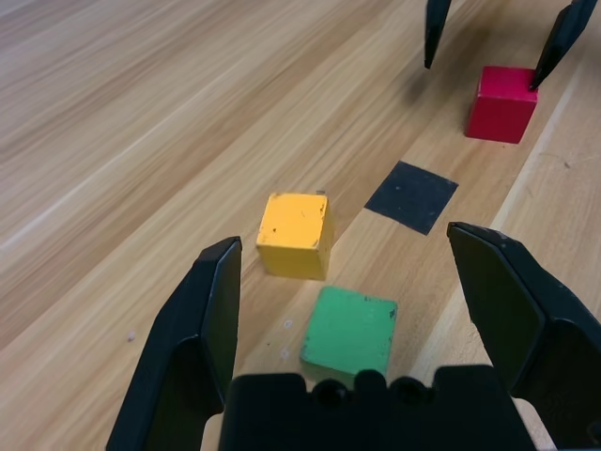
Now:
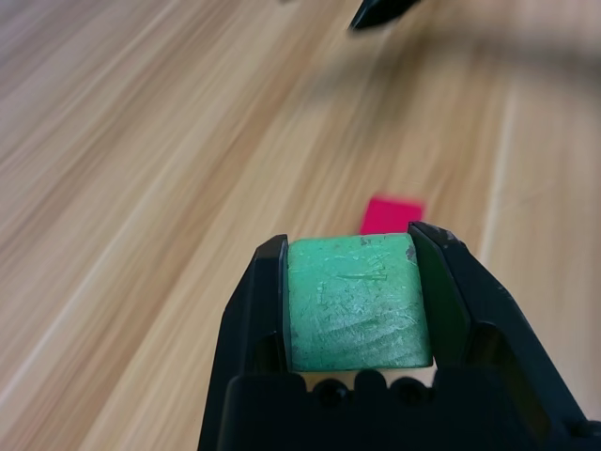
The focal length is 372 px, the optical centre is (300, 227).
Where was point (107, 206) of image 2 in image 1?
[153, 100]
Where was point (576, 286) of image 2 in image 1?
out of view
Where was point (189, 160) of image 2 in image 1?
[238, 76]
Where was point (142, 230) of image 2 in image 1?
[178, 125]
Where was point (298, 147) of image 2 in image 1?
[345, 83]
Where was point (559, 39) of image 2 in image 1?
out of view
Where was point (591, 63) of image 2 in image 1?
out of view
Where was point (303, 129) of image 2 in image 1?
[355, 69]
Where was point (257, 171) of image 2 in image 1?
[300, 96]
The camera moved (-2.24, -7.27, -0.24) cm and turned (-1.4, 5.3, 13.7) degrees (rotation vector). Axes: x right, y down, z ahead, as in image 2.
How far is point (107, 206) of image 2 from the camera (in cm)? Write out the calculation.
Same point in image 1: (153, 100)
Lens distortion: small
Without the rotation = (153, 100) rotated by (1.4, -5.3, -13.7) degrees = (82, 129)
Disparity in y = 129 − 206 = -77 px
Pixels from centre = 129 − 227 = -98 px
Depth = (focal length × move down − pixels from centre × move ahead) / disparity = (372 × (-7.27) − (-98) × (-0.24)) / (-77) = (-2704.44 − 23.52) / (-77) = -2727.96 / (-77) = 35.4 cm
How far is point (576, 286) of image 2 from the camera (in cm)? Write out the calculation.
Same point in image 1: out of view, so can't triangulate
Depth ≈ 24.8 cm
